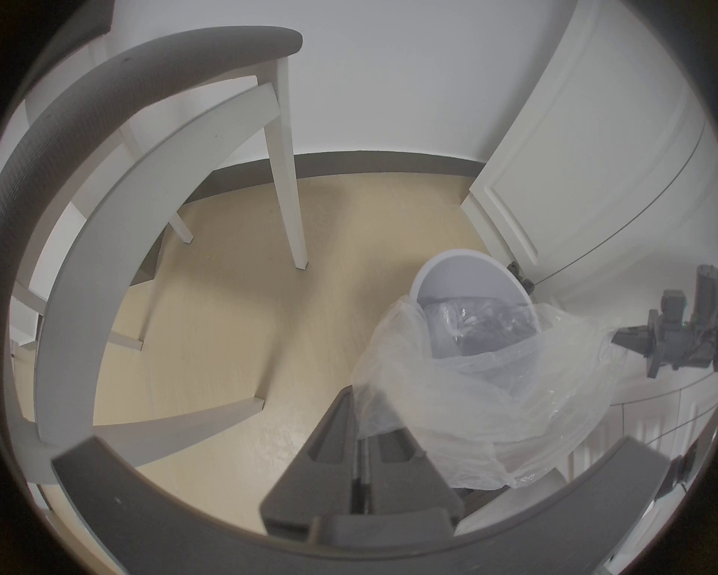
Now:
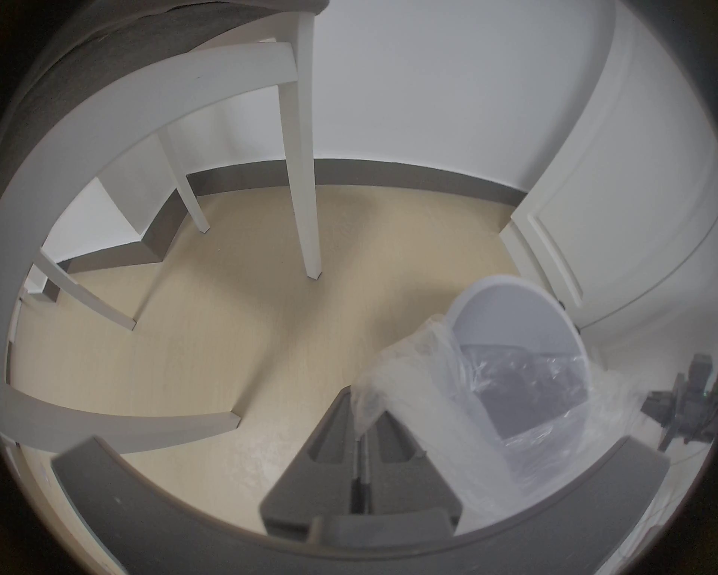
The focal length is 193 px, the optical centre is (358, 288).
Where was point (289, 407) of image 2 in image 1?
[303, 380]
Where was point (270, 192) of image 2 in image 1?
[244, 194]
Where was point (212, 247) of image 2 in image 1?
[200, 255]
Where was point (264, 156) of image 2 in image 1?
[235, 160]
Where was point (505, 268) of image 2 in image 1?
[468, 236]
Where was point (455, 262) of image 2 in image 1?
[422, 236]
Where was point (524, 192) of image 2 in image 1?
[482, 163]
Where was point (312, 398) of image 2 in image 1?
[321, 369]
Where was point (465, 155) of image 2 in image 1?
[424, 136]
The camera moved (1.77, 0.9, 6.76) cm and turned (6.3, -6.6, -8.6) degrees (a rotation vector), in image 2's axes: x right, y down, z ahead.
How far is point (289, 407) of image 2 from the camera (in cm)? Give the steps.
In image 1: (303, 380)
Lens distortion: too large to triangulate
Estimated depth ≈ 29.3 cm
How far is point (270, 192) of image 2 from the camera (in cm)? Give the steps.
In image 1: (244, 194)
Lens distortion: too large to triangulate
Estimated depth ≈ 55.4 cm
